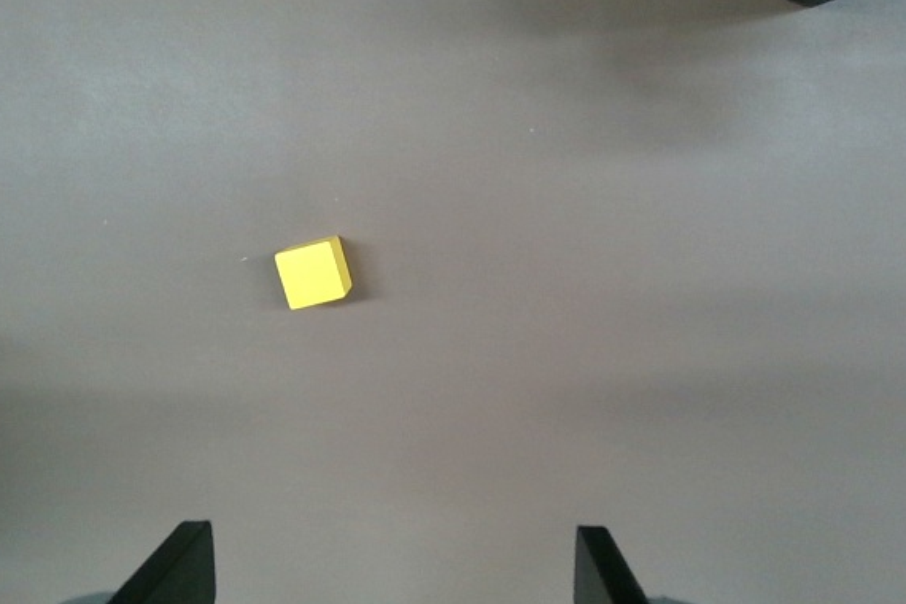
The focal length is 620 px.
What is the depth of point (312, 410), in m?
0.599
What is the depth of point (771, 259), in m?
0.554
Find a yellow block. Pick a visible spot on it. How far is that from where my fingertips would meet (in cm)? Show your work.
Where the fingertips would meet: pixel (400, 541), depth ~ 16.4 cm
Yellow block: pixel (312, 267), depth ~ 51.3 cm
Ahead = object depth - fingertip depth = 51.3 - 16.4 = 34.9 cm
Right of the fingertips ~ -9.7 cm
Down from the fingertips ~ -10.1 cm
Straight-line distance = sqrt(ahead**2 + right**2 + down**2) = sqrt(34.9**2 + (-9.7)**2 + (-10.1)**2) = 37.6 cm
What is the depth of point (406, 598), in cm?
64.9
